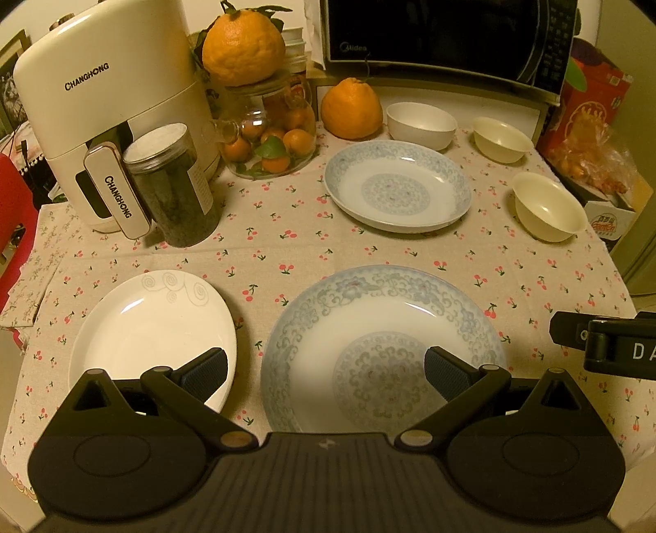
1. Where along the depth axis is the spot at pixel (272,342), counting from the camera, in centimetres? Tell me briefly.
It's about 20.3 cm away.
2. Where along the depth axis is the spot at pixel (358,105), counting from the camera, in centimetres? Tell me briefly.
It's about 37.4 cm away.
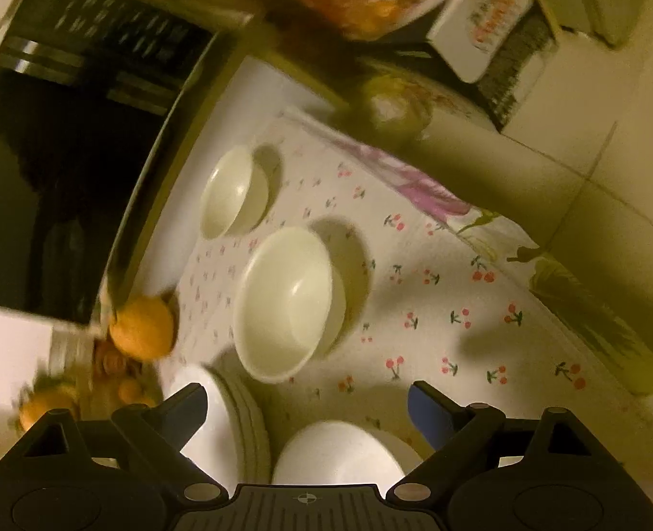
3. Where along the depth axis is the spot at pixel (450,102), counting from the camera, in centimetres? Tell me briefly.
It's about 53.3 cm away.
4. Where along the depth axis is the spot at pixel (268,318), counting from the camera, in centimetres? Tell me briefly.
It's about 29.2 cm away.
